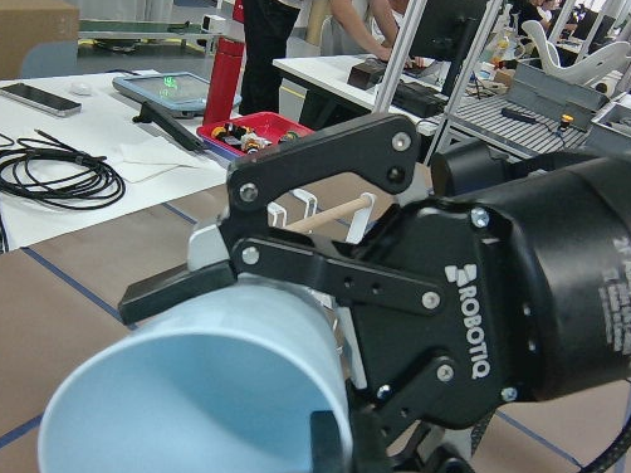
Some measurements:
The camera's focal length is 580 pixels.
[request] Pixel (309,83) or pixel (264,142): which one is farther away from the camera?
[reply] pixel (309,83)
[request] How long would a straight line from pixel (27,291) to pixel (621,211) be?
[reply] about 64 centimetres
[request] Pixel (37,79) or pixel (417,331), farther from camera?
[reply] pixel (37,79)
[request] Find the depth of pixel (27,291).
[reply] about 66 centimetres
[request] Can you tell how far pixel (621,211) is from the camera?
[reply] about 18 centimetres
